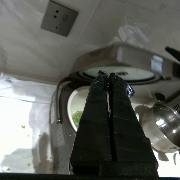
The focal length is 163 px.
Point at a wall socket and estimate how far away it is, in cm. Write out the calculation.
Position in the image: (59, 19)
Edges: (44, 14), (73, 24)
Size in the image = sqrt((73 - 44)**2 + (24 - 14)**2) = 31 px
Actual size ~ 9.2 cm
Distance = focal length * actual size / size in the image = 163 * 9.2 / 31 = 48.4 cm
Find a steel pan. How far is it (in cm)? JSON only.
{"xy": [168, 127], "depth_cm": 88.5}
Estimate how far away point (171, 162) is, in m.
0.827
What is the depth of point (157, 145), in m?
0.773
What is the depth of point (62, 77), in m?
0.714
